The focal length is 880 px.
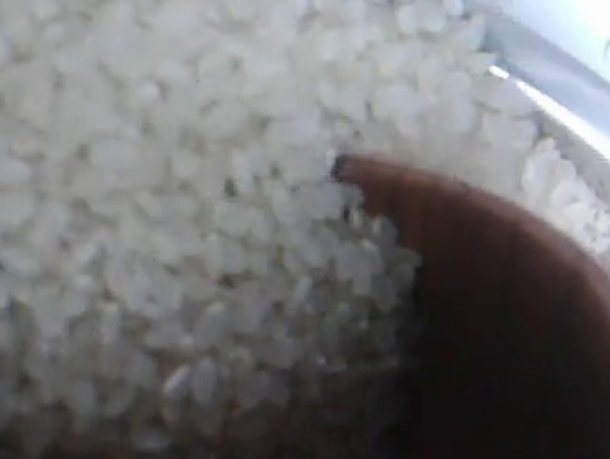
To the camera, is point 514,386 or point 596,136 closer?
point 514,386

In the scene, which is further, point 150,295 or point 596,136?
point 596,136

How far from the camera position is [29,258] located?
9.5 cm

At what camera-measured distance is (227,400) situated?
0.330 feet

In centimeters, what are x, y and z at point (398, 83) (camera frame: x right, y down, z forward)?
(1.2, -1.9, 11.2)

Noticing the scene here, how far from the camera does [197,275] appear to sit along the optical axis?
0.328 feet

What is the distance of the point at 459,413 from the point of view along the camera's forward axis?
11.2 centimetres

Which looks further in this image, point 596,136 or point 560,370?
point 596,136

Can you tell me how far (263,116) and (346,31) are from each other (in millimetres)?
17

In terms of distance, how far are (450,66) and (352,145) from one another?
18 mm

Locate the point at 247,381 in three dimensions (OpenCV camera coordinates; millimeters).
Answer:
(-7, 17, 101)

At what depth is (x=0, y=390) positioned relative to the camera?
93 millimetres

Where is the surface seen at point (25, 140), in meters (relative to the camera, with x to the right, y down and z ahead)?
(-0.031, -0.010, 0.097)

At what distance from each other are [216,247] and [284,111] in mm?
19

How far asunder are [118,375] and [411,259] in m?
0.038

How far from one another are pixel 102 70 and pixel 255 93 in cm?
1.8

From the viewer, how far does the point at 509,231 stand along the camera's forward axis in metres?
0.099

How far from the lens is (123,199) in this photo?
99 mm

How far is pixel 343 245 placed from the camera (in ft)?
0.349

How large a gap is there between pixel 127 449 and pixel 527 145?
0.068 meters

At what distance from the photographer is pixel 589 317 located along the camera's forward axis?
0.303 ft
